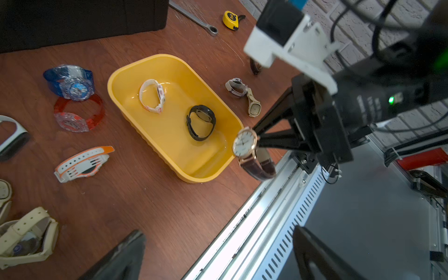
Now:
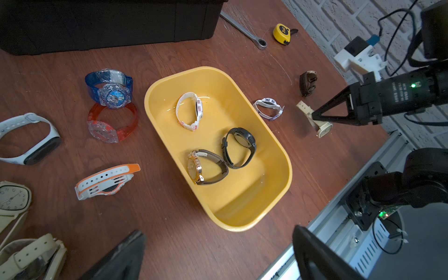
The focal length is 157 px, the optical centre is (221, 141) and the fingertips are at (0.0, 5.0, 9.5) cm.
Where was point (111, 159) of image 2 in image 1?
[84, 147]
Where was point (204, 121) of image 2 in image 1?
[168, 104]
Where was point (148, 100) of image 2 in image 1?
[111, 88]
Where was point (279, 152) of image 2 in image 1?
[235, 120]
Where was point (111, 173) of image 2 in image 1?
[88, 155]
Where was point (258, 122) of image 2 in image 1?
[214, 98]
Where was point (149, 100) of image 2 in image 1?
[112, 88]
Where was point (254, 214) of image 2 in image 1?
[217, 168]
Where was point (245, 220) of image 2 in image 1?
[211, 174]
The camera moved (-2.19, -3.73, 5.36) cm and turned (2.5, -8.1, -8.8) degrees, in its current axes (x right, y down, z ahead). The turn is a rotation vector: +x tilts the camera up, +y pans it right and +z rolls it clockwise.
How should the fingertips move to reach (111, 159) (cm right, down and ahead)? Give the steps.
Same point in image 1: (84, 147)
Lens distortion: small
Without the rotation = (84, 147) rotated by (-2.5, 8.1, 8.8) degrees = (119, 136)
Shift in y = 136 - 159 = -23 px
Pixels from centre = 136 - 141 = -5 px
Depth = (focal length * move down - pixels from centre * move ahead) / shift = (157 * (-3.73) - (-5) * 5.36) / (-23) = (-585.61 - (-26.8)) / (-23) = -558.81 / (-23) = 24.3 cm
Right of the camera: about -17.1 cm
Down from the camera: about 2.6 cm
From the fingertips = (right, down, depth) - fingertips = (-17.1, 2.6, 24.3) - (0.0, 5.0, 9.5) = (-17.1, -2.4, 14.8) cm
Between the fingers? no
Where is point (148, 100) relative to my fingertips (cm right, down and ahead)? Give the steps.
Same point in image 1: (111, 88)
Lens distortion: small, but non-square pixels can throw off triangulation
Depth: about 22.3 cm
Right of the camera: about -10.4 cm
Down from the camera: about -5.5 cm
From the fingertips = (right, down, depth) - fingertips = (-10.4, -5.5, 22.3) - (0.0, 5.0, 9.5) = (-10.4, -10.5, 12.8) cm
Between the fingers? no
